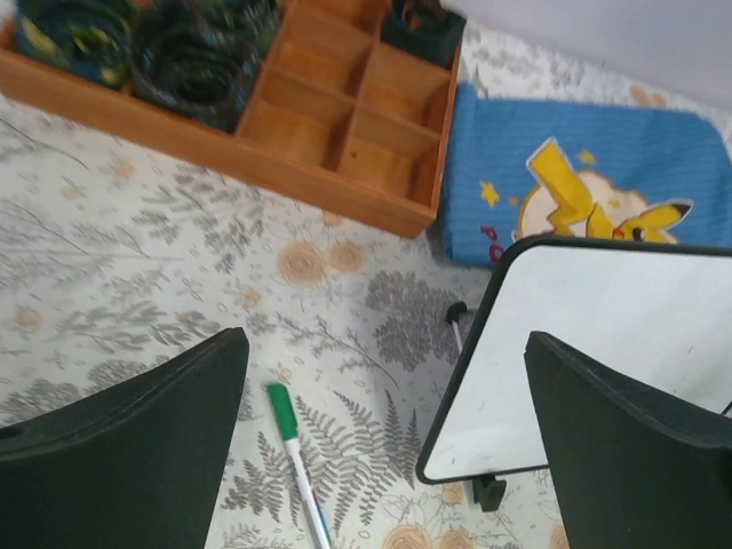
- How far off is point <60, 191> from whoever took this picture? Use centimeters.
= 37.6
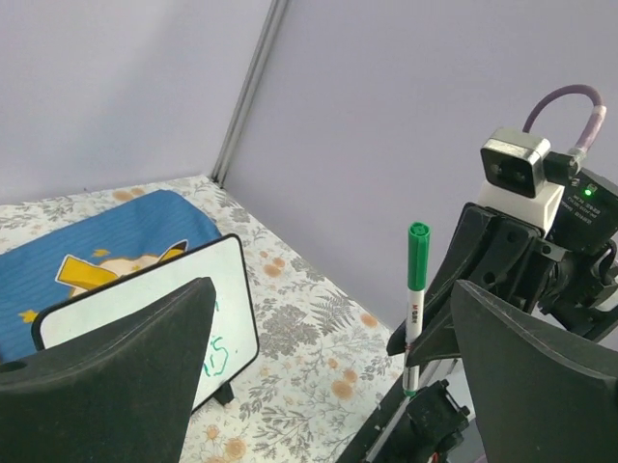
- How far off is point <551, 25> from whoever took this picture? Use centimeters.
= 67.5
